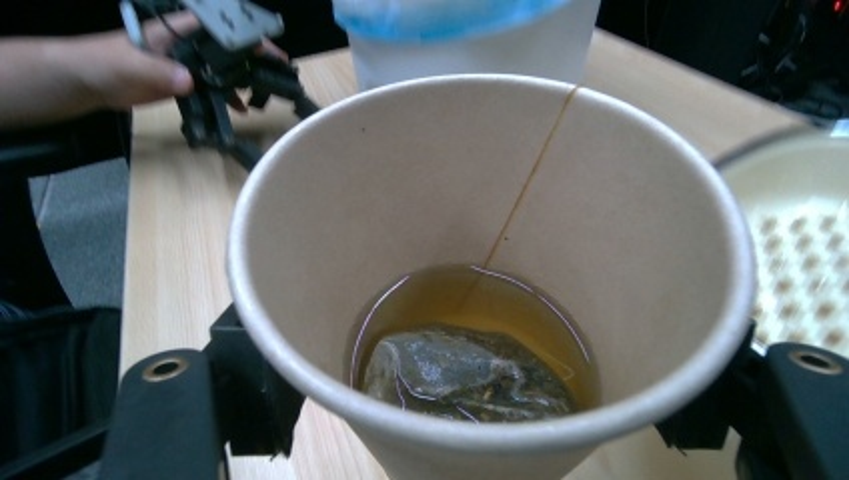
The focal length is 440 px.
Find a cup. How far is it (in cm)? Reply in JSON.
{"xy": [417, 39], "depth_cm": 27.4}
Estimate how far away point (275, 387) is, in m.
0.072
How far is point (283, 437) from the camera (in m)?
0.075
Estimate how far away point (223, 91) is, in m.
0.364
